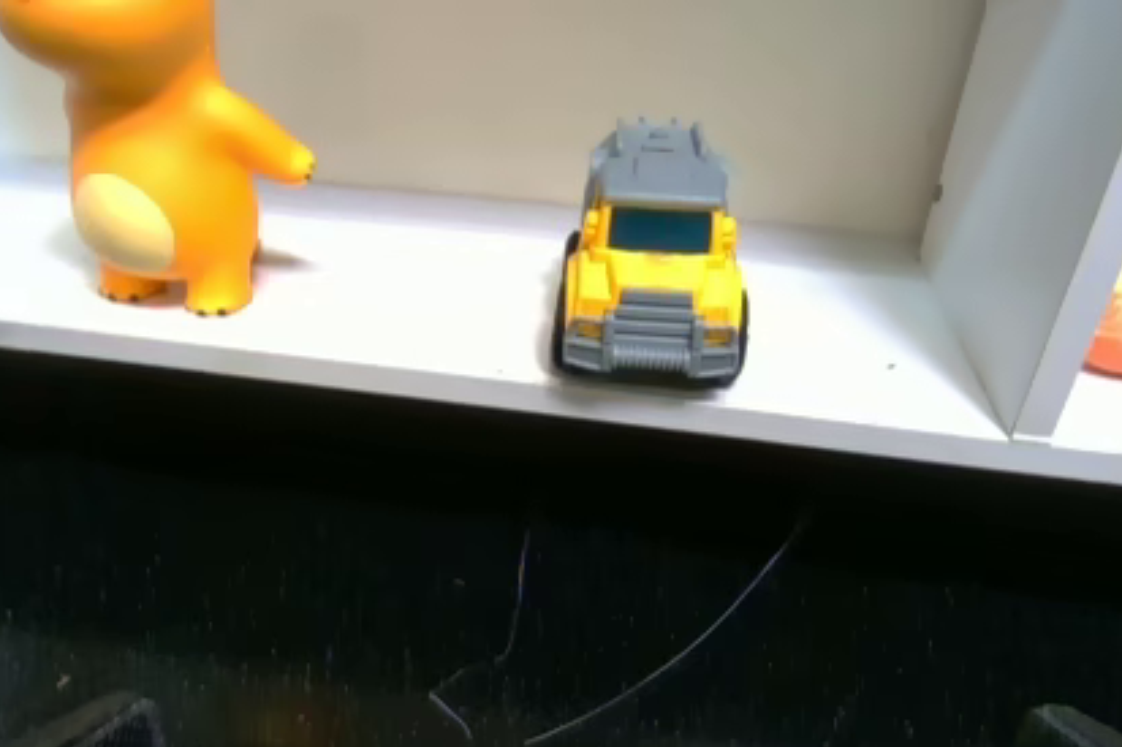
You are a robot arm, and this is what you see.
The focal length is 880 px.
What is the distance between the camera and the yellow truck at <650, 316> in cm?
26.8

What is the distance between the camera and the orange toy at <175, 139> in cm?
30.0

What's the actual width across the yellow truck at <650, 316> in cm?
5.3

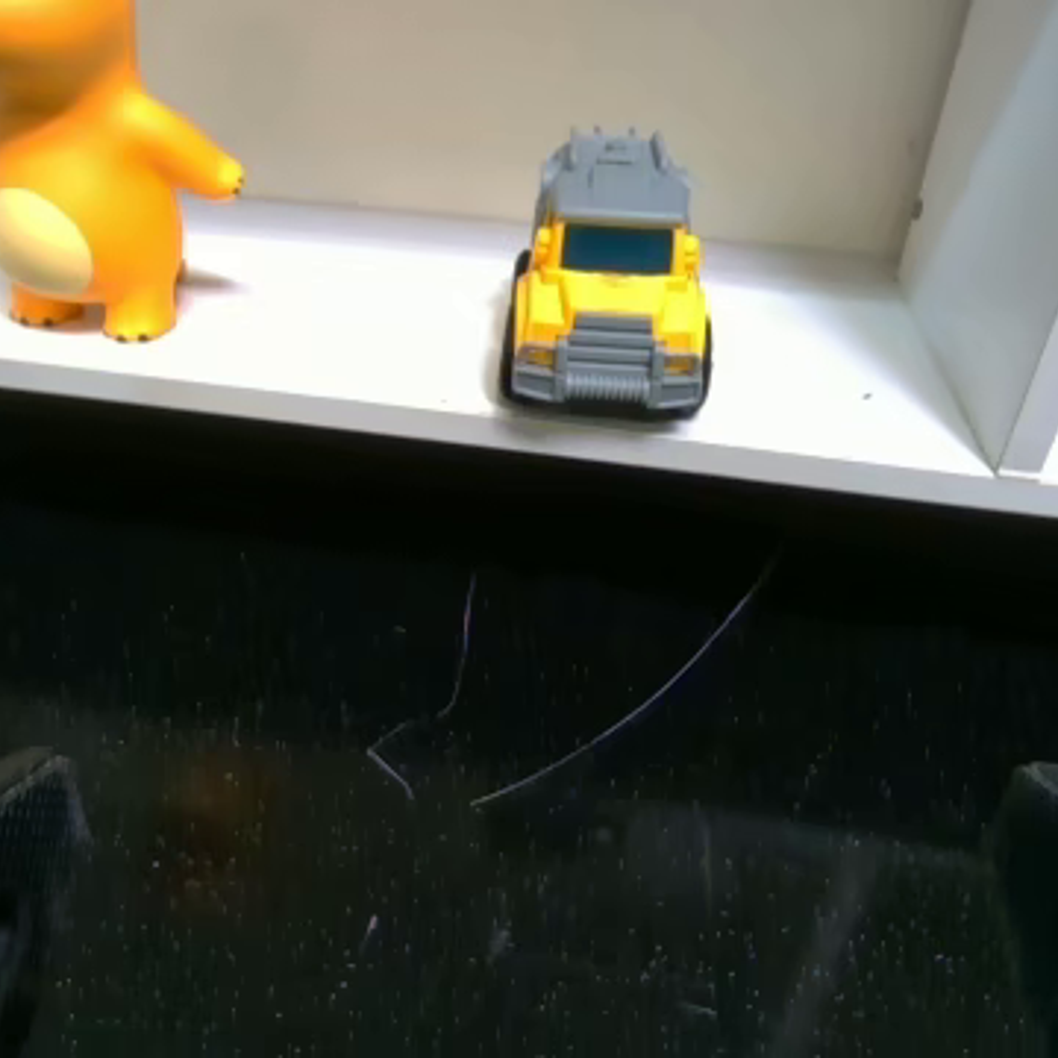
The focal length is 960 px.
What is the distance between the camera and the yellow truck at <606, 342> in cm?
26.8

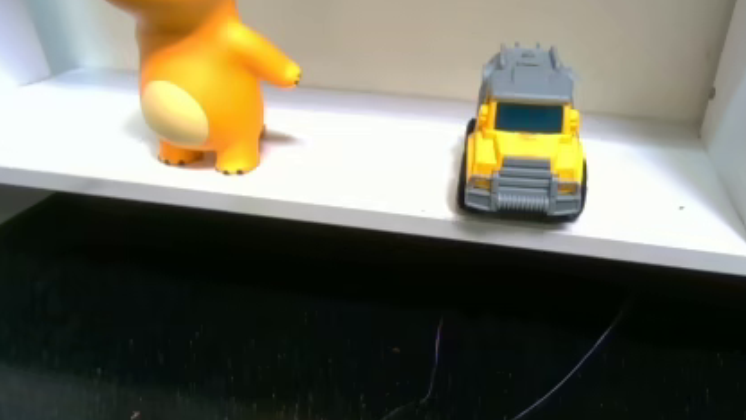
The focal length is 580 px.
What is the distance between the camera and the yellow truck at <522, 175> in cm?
26.8

